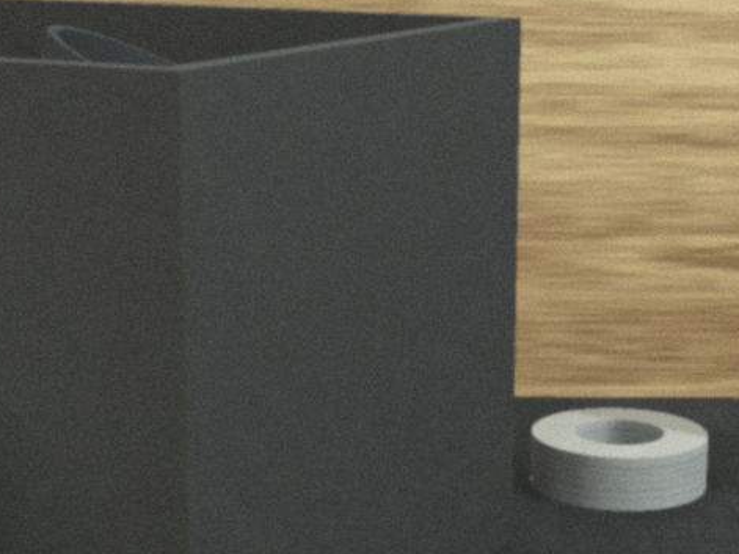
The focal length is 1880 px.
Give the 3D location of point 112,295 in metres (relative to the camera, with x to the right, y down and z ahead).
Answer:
(-0.058, 0.004, 0.426)

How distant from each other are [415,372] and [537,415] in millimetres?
235

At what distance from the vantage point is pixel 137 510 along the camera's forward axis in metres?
0.434

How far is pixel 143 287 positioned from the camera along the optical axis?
42.2 centimetres

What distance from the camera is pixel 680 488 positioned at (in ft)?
2.123

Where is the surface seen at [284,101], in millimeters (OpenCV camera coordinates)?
(-20, -42, 451)

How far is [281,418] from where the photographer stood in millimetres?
464

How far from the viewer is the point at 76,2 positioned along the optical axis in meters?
0.645

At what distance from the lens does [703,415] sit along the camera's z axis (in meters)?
0.760

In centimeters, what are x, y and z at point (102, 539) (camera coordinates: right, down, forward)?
(-6.2, 6.1, 43.9)

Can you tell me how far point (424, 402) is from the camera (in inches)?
21.35

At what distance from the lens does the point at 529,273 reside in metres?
1.002

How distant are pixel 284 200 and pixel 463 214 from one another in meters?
0.112

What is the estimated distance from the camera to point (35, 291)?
0.435 m
